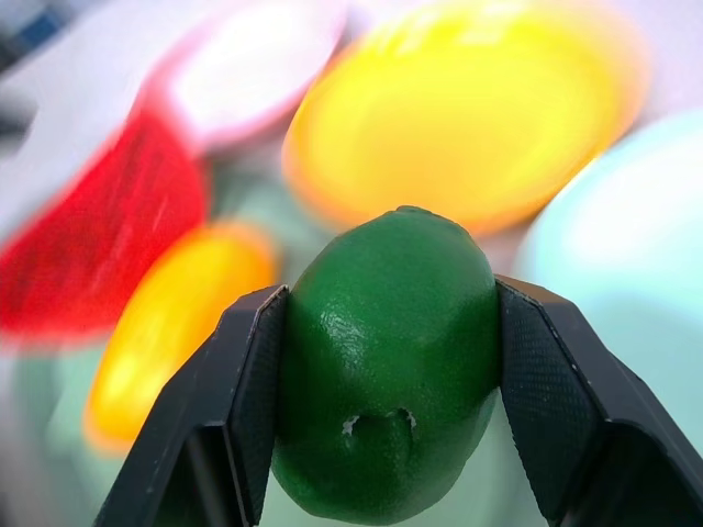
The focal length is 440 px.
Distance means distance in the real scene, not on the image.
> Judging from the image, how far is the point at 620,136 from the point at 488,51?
approximately 0.115 m
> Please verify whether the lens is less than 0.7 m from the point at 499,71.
yes
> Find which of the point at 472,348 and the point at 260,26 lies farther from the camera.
the point at 260,26
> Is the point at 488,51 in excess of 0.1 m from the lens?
yes
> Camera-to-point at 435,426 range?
approximately 0.081 m
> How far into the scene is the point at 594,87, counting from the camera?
approximately 0.227 m
